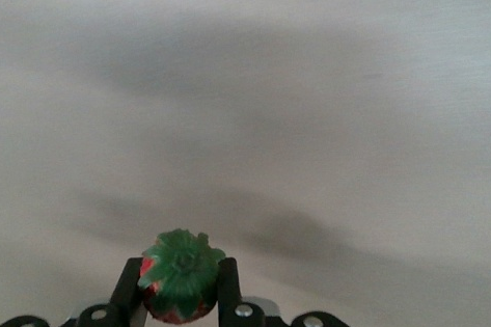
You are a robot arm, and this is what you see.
Give me the width of the small red strawberry, please. I need it in mm. Number only.
26
Estimate depth: the small red strawberry. I need it in mm. Number only.
133
